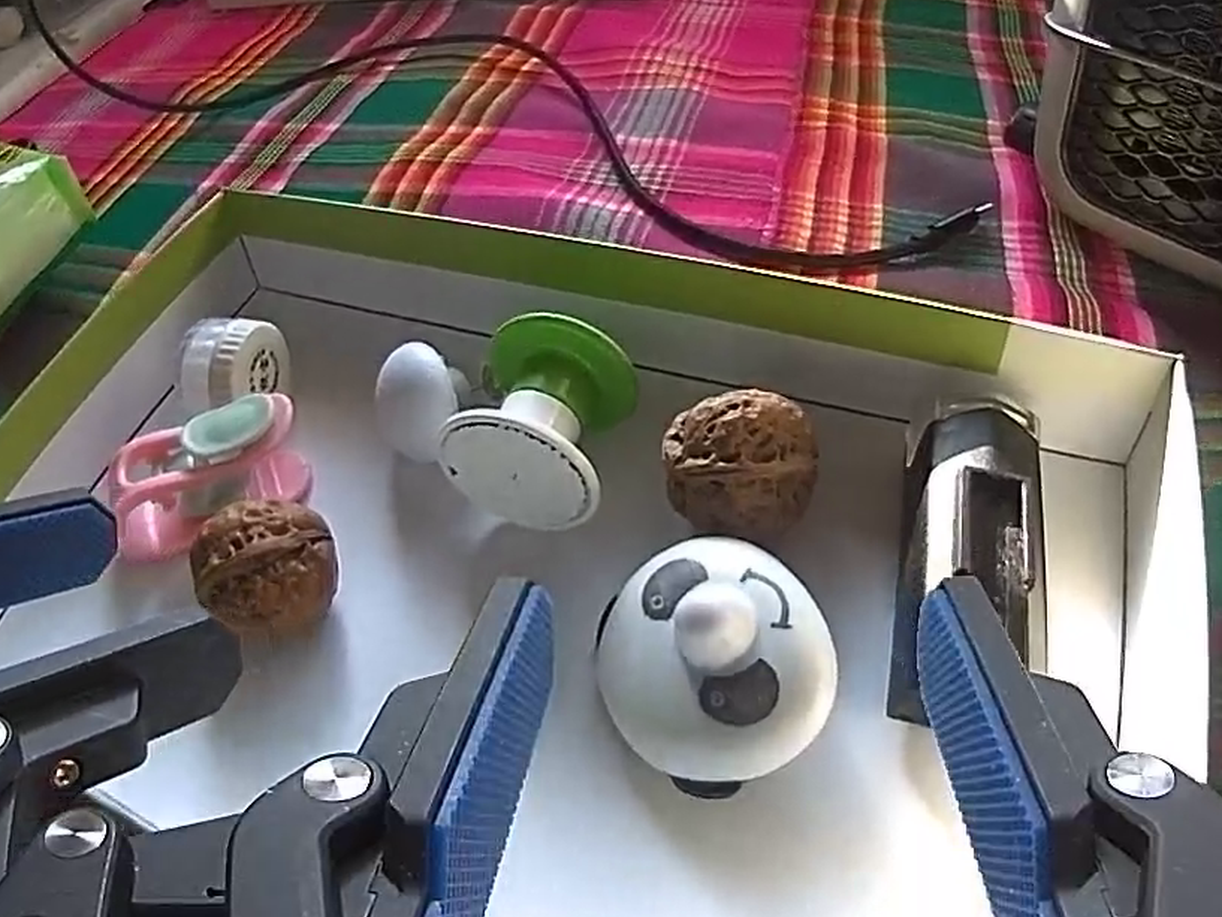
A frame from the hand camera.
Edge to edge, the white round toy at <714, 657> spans 1.6 inches.
